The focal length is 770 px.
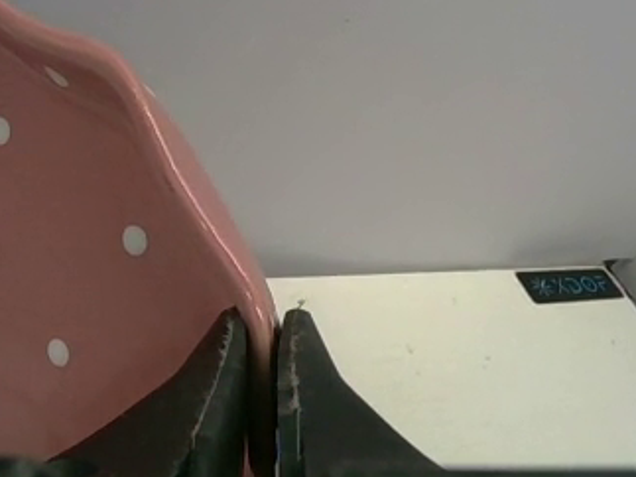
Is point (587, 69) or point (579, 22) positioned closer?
point (579, 22)

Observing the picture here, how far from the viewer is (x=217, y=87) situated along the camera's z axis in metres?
0.416

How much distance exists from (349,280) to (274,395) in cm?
45.4

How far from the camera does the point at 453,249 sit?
600mm

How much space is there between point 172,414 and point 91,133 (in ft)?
0.273

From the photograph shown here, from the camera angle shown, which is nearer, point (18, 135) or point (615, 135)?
point (18, 135)

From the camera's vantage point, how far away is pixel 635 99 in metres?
0.549

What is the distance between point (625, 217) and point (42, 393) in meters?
0.593

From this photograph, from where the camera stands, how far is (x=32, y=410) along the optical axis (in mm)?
175

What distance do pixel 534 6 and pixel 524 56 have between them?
0.116 ft

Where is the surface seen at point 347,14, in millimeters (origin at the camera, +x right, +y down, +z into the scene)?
(16, -119, 411)

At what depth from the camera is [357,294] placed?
1.788ft

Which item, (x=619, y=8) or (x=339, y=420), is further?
(x=619, y=8)

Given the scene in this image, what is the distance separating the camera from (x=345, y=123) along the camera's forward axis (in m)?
0.468

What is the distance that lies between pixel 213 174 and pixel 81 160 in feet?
0.988

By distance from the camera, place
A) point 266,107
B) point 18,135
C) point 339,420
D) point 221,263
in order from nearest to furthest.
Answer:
point 339,420
point 221,263
point 18,135
point 266,107

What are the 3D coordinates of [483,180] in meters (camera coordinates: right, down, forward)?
(0.118, -0.041, 0.556)

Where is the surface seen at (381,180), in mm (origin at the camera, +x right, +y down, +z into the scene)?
(42, -38, 515)

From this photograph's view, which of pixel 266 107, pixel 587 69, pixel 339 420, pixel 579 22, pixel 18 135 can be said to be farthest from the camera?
pixel 587 69

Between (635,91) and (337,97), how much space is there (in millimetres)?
229

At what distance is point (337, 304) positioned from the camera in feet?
1.744

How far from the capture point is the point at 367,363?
0.503 meters

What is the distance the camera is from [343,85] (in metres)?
0.446
